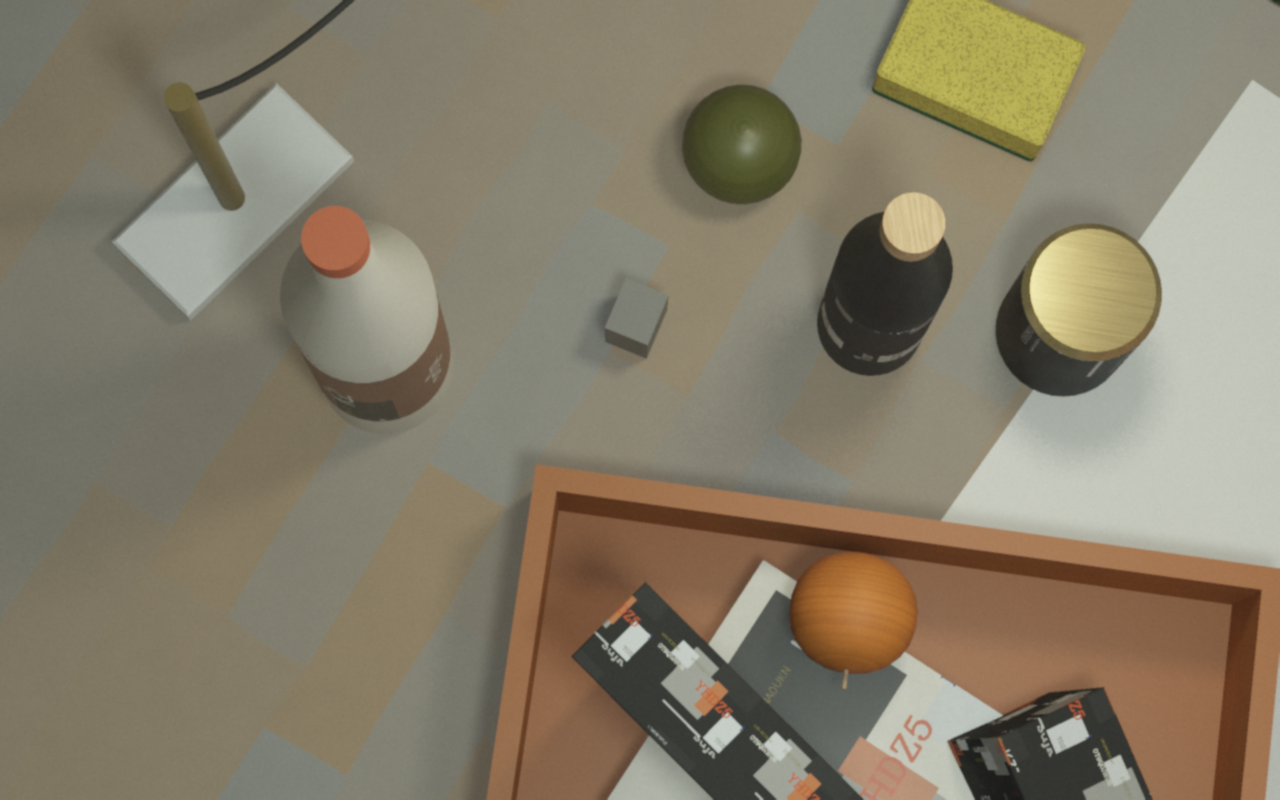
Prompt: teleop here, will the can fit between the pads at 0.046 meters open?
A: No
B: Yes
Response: A

